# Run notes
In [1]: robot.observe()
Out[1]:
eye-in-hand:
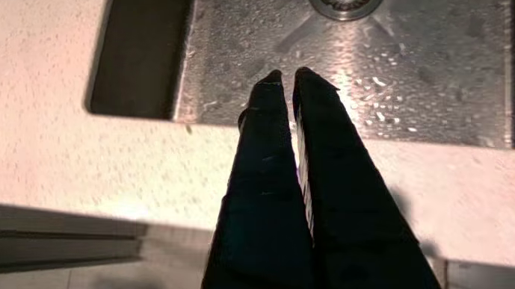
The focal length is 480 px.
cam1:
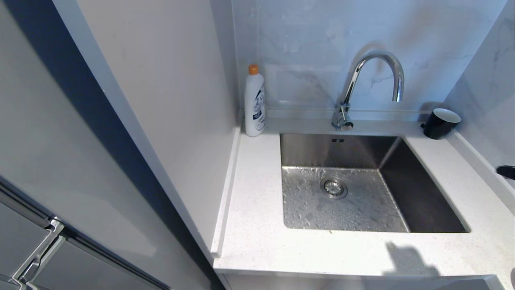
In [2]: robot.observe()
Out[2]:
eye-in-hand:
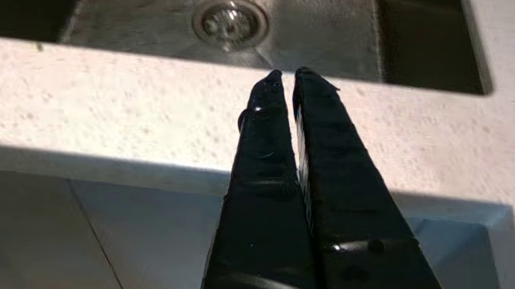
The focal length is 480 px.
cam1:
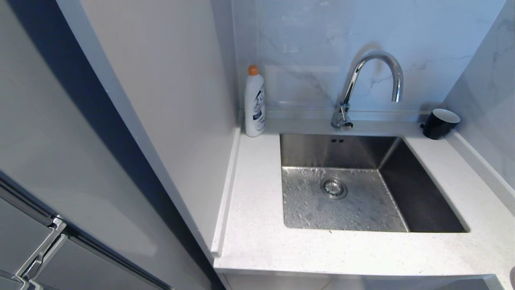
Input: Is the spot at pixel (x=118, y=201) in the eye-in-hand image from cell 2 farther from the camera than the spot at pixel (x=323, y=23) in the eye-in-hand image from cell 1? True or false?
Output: false
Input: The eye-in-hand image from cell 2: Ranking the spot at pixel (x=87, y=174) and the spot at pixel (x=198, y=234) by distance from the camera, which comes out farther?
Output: spot at pixel (x=198, y=234)
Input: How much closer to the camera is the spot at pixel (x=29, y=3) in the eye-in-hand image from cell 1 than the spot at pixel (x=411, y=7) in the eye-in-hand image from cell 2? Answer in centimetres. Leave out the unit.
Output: 9.7
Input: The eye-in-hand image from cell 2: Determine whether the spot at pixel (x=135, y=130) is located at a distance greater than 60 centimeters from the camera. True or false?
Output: false
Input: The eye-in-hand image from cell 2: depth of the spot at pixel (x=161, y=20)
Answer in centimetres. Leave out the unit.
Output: 69.9
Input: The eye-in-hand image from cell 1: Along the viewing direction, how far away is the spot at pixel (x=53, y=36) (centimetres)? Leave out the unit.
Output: 50.0
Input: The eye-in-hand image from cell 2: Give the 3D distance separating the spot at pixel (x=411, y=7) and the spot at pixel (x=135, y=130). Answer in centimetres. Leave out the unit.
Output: 43.0
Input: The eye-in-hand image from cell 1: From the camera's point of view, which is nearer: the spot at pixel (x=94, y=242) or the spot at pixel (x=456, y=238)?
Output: spot at pixel (x=456, y=238)
